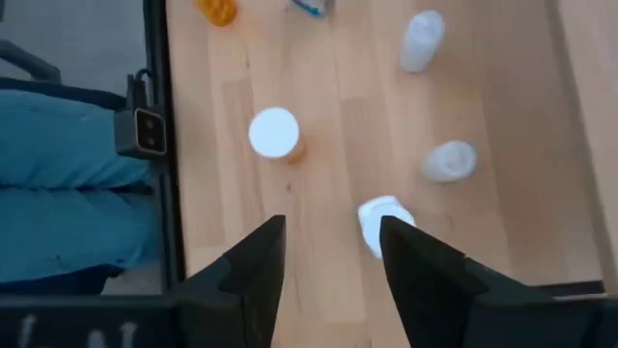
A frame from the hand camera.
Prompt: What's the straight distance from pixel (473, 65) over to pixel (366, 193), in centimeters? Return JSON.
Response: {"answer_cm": 16.9}

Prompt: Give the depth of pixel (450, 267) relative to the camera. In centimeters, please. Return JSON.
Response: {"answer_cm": 6.9}

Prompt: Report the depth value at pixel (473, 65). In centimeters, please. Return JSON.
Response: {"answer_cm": 31.6}

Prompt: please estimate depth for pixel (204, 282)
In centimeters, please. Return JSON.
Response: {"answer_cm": 6.0}

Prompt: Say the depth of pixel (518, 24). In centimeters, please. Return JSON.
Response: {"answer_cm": 31.3}

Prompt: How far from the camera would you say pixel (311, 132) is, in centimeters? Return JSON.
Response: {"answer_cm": 33.5}

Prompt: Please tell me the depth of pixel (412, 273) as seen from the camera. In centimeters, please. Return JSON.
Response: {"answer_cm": 8.4}

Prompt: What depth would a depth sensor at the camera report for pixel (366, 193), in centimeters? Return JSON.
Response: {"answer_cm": 32.2}

